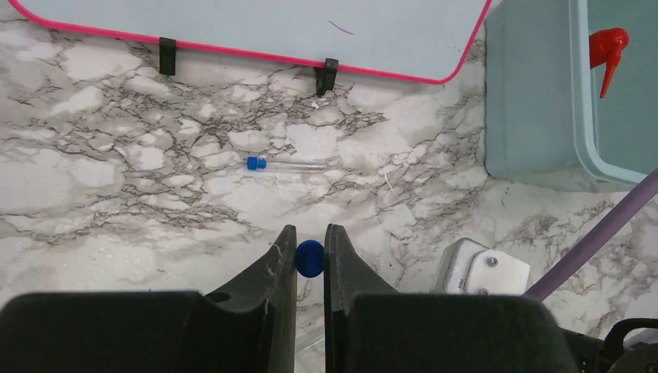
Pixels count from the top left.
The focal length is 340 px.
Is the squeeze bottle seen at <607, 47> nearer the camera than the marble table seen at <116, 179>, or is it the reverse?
The marble table.

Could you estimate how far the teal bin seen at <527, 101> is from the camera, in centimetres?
38.6cm.

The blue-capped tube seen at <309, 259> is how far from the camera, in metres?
0.128m.

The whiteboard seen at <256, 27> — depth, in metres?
0.305m.

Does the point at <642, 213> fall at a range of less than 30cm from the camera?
No.

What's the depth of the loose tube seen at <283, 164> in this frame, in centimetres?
34.6cm.

